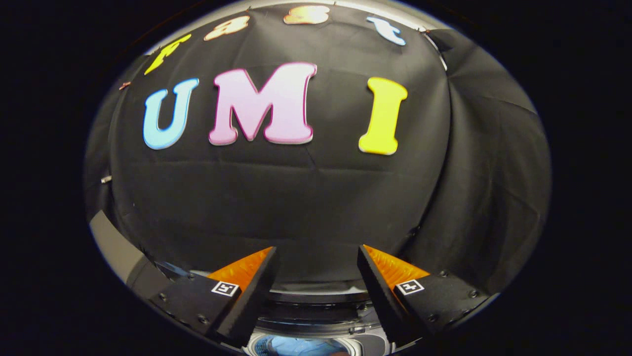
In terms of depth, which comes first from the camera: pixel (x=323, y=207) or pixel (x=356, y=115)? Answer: Pixel (x=356, y=115).
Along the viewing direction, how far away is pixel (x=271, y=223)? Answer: Roughly 58.3 centimeters.
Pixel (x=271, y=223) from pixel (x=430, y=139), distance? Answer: Roughly 74.6 centimeters.
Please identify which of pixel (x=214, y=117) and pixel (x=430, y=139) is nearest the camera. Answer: Pixel (x=214, y=117).
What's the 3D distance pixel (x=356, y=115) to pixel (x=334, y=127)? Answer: Roughly 9.0 centimeters.
